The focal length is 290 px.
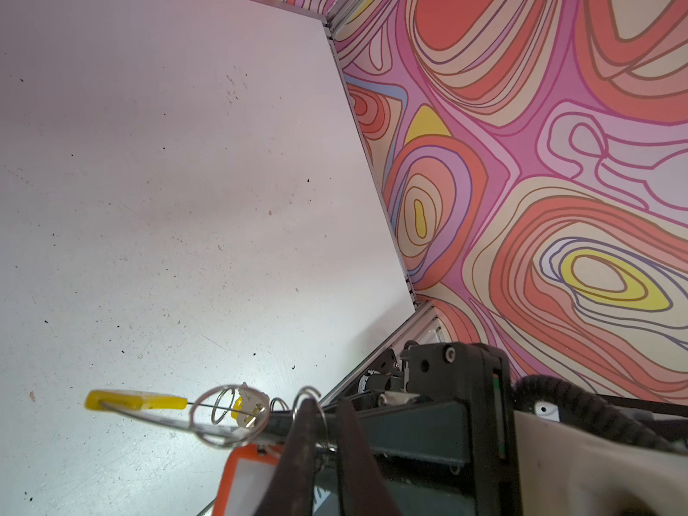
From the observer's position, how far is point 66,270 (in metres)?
0.31

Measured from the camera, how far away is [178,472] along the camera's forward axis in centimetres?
35.4

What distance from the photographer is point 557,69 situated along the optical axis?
0.50 m

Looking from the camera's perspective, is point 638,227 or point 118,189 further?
point 638,227

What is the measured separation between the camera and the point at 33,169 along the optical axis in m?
0.30

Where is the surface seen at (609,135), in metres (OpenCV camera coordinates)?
(0.425, -0.184, 0.489)

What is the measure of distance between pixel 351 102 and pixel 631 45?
19.49 inches

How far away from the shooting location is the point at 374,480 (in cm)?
6.4

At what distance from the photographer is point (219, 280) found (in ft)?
1.40

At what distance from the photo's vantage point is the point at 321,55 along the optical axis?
0.67 meters

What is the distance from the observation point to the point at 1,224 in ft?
0.91

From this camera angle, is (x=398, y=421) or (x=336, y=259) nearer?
(x=398, y=421)

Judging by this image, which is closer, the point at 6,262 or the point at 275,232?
the point at 6,262

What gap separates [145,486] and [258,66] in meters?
0.64

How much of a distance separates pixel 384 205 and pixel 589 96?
409 mm

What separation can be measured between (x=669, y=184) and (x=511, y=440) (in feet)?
1.87

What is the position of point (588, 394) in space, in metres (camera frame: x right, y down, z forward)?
(0.089, 0.047, 0.113)
